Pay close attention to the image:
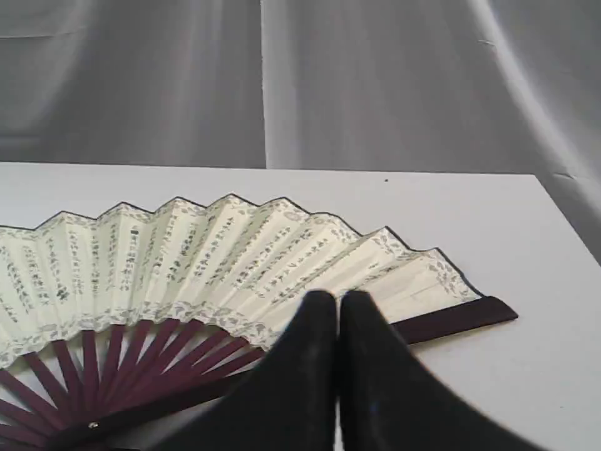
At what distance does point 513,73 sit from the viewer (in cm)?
117.7

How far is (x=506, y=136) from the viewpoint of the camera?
4.100 feet

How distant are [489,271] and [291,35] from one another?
81.3 cm

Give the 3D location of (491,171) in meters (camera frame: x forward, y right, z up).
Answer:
(1.298, 0.446, 0.126)

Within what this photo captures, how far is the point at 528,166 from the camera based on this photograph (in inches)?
50.88

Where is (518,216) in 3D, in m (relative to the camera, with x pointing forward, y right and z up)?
(0.580, 0.226, 0.009)

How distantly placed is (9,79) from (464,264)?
3.763 ft

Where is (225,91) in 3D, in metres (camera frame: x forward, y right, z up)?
(1.235, -0.164, 0.291)

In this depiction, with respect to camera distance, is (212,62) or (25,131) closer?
(212,62)

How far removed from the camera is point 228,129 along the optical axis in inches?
50.37

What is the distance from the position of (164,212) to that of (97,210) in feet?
0.245

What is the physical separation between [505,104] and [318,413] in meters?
1.260

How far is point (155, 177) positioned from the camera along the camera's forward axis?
0.676 metres

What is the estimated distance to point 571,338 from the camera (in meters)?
0.419

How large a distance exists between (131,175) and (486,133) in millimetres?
849

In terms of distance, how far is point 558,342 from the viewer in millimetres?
416

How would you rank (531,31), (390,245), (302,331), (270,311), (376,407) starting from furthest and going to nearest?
(531,31)
(390,245)
(270,311)
(302,331)
(376,407)

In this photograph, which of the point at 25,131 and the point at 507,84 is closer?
the point at 507,84

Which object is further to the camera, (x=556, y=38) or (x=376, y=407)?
(x=556, y=38)

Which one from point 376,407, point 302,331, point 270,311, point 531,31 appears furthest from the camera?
point 531,31

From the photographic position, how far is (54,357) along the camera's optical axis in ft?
1.351

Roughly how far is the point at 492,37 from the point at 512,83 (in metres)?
0.114

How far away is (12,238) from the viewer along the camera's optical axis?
1.831ft
